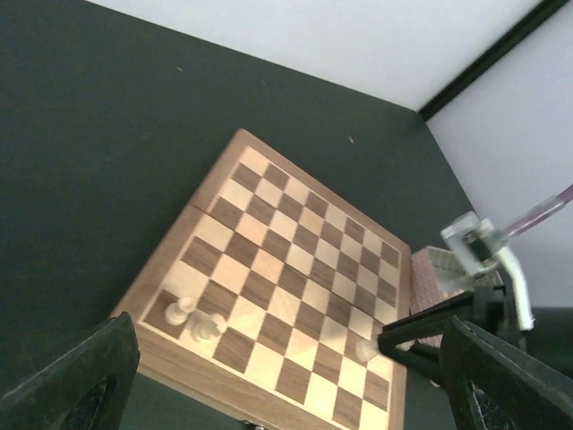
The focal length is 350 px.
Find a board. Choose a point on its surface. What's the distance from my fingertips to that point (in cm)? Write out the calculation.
Where the fingertips would meet: at (290, 339), depth ≈ 9.6 cm
Board: at (305, 278), depth ≈ 36.4 cm
Forward = object depth - fingertip depth = 36.4 - 9.6 = 26.8 cm
Right of the fingertips ≈ 1.7 cm
Down from the fingertips ≈ 2.9 cm
Total distance = sqrt(forward^2 + right^2 + down^2) = sqrt(26.8^2 + 1.7^2 + 2.9^2) = 27.0 cm
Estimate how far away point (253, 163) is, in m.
0.409
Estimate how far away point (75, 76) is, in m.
0.367
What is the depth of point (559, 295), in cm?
65.8
